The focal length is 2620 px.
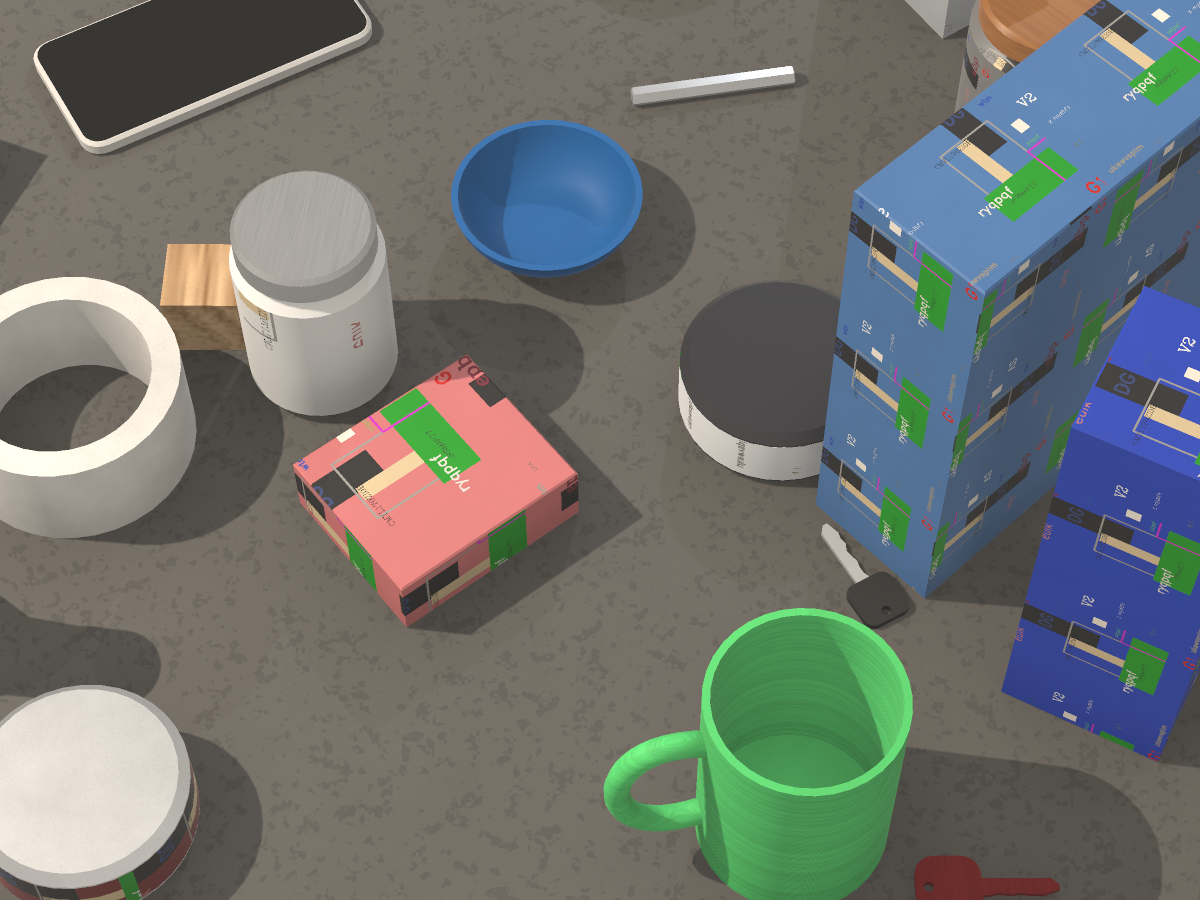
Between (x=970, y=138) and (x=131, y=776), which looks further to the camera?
(x=131, y=776)

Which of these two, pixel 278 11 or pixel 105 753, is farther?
pixel 278 11

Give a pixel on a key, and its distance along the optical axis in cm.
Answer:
[867,587], 107.2 cm

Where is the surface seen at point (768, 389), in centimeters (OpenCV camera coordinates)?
(7.0, -2.5, 108.6)

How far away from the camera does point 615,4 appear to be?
125.0 centimetres

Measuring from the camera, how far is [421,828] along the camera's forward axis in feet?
3.34

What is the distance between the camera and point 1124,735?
102.7cm

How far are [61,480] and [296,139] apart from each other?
231mm

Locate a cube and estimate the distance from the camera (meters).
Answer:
(201, 298), 1.116 meters

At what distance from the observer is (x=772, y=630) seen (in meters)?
0.96

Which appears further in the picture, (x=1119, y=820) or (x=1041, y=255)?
(x=1119, y=820)

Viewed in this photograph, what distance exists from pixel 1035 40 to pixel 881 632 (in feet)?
0.84

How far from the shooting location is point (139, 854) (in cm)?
97.6

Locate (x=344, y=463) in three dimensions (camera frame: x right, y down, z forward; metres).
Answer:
(-0.105, 0.006, 1.072)

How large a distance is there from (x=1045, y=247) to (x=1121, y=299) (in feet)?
0.35

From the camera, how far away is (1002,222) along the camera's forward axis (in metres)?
0.91

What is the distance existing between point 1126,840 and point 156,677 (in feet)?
1.28

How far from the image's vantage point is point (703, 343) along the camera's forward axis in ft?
3.61

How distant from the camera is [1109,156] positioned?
3.042ft
